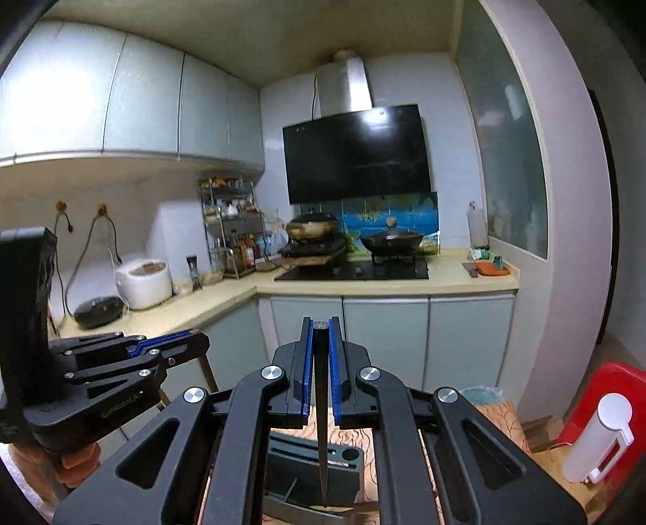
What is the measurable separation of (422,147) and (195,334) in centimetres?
138.4

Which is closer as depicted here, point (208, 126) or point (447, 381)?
point (447, 381)

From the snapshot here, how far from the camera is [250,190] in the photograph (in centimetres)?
161.8

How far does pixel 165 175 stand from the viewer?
107.9 cm

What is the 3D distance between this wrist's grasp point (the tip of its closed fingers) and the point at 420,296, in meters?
0.90

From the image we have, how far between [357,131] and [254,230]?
3.084 ft

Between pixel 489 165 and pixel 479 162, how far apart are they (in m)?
0.15

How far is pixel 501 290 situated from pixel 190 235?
1549 mm

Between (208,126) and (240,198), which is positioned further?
(240,198)

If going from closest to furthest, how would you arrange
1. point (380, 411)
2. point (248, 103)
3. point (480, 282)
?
1. point (380, 411)
2. point (480, 282)
3. point (248, 103)

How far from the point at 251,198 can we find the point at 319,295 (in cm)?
91.5

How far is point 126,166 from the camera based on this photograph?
802mm

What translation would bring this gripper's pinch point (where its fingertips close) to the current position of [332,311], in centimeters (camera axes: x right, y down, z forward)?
(5.2, 16.9, 95.2)

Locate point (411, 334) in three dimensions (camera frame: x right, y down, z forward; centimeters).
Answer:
(38.3, 29.3, 97.3)

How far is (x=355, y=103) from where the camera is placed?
126.4 centimetres

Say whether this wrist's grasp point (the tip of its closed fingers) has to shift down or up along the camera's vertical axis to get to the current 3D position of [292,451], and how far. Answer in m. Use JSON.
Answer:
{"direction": "down", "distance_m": 0.169}

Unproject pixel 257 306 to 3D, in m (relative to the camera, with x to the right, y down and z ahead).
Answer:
(-0.322, 0.209, 1.225)

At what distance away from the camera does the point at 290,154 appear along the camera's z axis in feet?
4.71

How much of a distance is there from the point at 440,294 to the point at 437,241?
0.58 m

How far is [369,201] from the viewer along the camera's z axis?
1.46 metres

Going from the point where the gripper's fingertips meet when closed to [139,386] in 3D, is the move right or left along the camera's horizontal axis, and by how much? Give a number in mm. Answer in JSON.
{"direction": "left", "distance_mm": 91}

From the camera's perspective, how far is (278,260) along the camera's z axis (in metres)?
1.53

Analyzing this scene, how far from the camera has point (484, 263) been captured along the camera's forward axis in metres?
0.97

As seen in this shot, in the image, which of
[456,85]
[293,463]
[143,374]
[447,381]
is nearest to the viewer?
[143,374]

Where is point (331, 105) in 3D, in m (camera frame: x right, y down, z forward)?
(0.068, -0.991, 1.314)

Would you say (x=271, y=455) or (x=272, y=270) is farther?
(x=272, y=270)

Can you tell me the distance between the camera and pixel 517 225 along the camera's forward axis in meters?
0.77
